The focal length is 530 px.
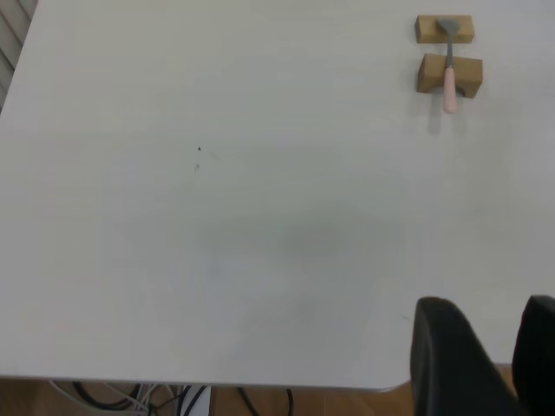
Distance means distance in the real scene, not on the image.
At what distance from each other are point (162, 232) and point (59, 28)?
30.1cm

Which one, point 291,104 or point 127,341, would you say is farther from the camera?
point 291,104

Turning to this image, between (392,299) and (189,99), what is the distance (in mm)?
303

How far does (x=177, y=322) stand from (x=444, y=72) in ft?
1.22

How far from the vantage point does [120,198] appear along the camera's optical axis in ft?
1.73

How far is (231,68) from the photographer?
601 millimetres

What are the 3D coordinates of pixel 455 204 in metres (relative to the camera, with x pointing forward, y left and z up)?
(0.524, -0.169, 0.010)

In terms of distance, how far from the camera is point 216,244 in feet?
1.66

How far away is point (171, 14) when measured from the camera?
63.7 centimetres

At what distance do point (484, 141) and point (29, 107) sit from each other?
0.48 metres

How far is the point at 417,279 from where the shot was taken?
19.24 inches

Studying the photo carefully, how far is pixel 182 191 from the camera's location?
53.0cm

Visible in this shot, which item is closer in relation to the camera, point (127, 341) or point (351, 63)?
point (127, 341)

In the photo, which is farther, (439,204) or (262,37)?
(262,37)

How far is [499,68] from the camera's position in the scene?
0.60 meters

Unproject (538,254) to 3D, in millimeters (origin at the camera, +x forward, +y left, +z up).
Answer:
(500, -237, -37)

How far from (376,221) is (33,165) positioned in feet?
1.15

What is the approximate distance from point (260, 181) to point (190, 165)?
0.07 metres

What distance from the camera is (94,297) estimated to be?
0.48m

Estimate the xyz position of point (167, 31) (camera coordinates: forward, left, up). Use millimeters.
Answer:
(625, 135, 214)

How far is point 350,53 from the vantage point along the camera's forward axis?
2.006ft
